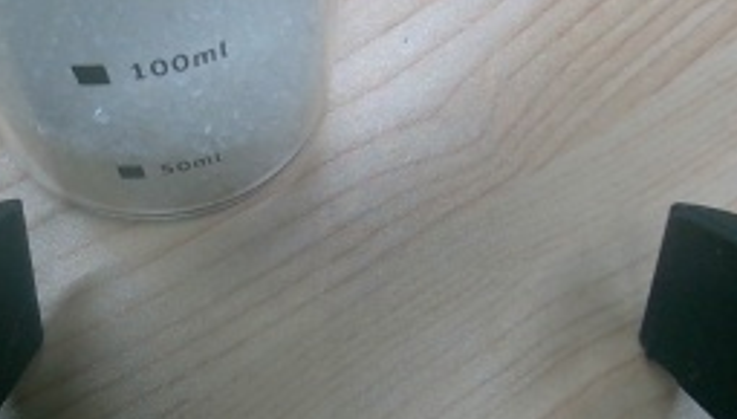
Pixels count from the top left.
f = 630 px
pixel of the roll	Not in view.
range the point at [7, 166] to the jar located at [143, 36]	8 cm.
